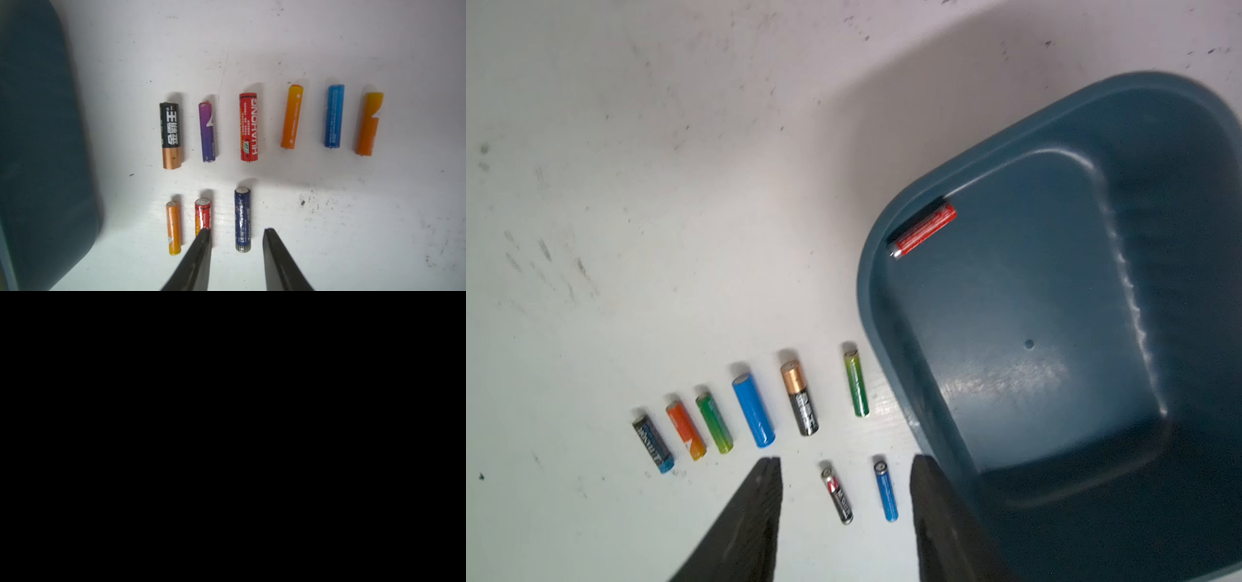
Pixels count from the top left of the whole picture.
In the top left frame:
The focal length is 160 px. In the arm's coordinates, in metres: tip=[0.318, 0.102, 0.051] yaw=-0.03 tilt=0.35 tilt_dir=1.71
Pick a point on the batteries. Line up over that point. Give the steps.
Batteries: at (247, 127)
Going straight down, the gripper lands at: (236, 209)
Offset right in the image ≈ 0.007 m
Offset up in the image ≈ 0.059 m
Image right, in the arm's axes = (cos(yaw), sin(yaw)) = (cos(-0.03), sin(-0.03)) = (1.000, -0.030)
Image up, in the arm's axes = (-sin(yaw), cos(yaw)) = (0.030, 1.000)
Move = offset right · image right + offset up · image up = 0.007 · (1.000, -0.030) + 0.059 · (0.030, 1.000) = (0.009, 0.059) m
Goal = tip + move = (0.318, 0.102) + (0.009, 0.059) = (0.327, 0.161) m
Distance to move = √(0.009² + 0.059²) = 0.060 m
Lined up before moving (within 0.02 m)? 0.060 ≥ 0.02, so no
